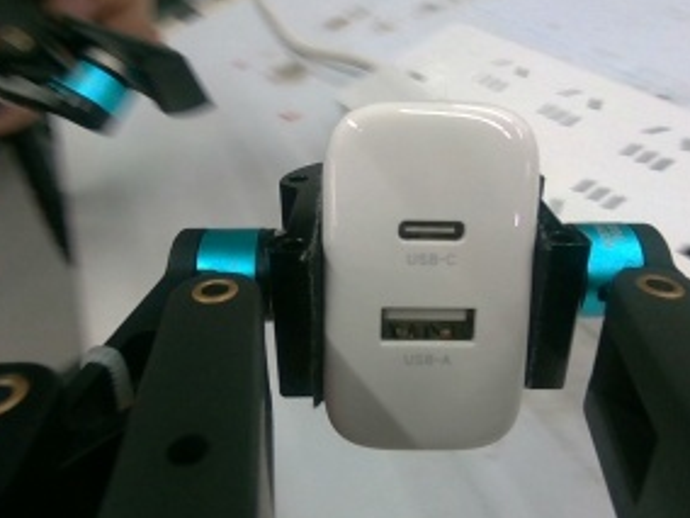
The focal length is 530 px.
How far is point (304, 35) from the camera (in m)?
0.403
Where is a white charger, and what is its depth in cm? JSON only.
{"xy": [431, 176], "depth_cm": 7.4}
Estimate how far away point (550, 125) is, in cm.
21.9
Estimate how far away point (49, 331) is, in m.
1.316
